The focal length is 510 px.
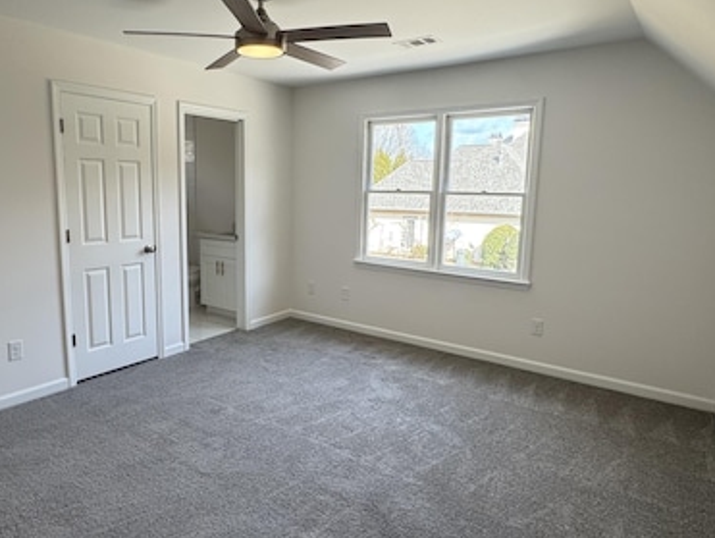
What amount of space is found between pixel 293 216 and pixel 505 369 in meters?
2.59

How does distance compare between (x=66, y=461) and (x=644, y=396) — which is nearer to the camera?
(x=66, y=461)

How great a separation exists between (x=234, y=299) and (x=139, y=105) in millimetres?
2322

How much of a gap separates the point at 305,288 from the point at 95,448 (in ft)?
10.0

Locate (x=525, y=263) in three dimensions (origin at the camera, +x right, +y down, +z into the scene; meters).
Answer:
(1.31, -0.05, 4.36)

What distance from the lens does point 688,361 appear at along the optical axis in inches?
152

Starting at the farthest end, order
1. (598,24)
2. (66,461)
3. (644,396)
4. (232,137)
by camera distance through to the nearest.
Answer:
(232,137) → (644,396) → (598,24) → (66,461)

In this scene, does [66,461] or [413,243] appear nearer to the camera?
[66,461]

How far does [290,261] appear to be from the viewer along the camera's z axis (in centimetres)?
562

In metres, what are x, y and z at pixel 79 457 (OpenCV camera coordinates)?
(-1.54, 1.04, 2.66)

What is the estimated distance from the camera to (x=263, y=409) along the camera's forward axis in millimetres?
3397

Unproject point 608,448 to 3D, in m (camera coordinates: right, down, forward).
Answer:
(1.40, 1.02, 3.20)

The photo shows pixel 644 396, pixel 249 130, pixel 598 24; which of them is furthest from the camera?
pixel 249 130

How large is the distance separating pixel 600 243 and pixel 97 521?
3.72 meters

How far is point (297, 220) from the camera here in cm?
551

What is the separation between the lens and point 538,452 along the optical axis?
3.10 meters

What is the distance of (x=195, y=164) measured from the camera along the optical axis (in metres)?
6.31

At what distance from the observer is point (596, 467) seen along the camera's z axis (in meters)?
2.97

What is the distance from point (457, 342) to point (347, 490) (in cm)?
240

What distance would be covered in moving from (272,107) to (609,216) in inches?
124

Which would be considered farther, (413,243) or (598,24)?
(413,243)

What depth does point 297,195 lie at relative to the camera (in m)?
5.46

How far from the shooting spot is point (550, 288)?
4286 mm
